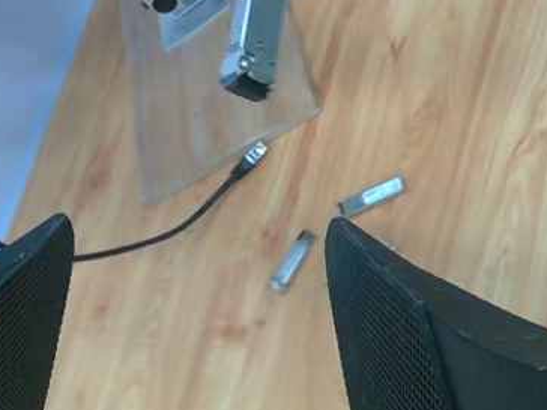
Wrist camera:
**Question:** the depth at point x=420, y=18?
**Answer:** 50.5 centimetres.

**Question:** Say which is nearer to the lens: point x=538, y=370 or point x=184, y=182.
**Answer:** Point x=538, y=370.

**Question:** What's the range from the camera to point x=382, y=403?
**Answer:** 11.7 centimetres.

